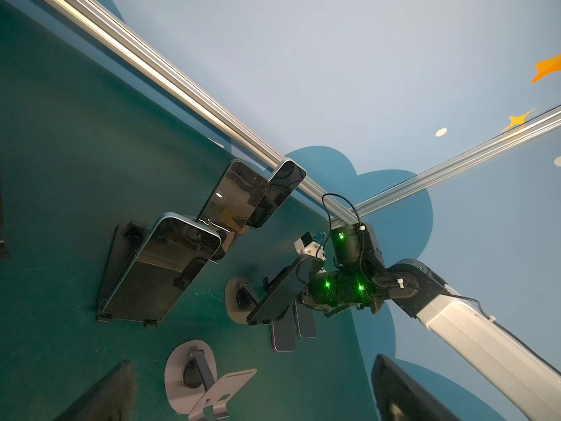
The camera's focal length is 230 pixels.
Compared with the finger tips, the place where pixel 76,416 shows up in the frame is lower.
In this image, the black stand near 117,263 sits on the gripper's left.
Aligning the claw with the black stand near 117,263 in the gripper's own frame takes 6.7 in left and 3.2 in down.
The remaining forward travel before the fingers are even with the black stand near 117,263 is 7.8 in.
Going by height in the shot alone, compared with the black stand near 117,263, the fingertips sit lower.
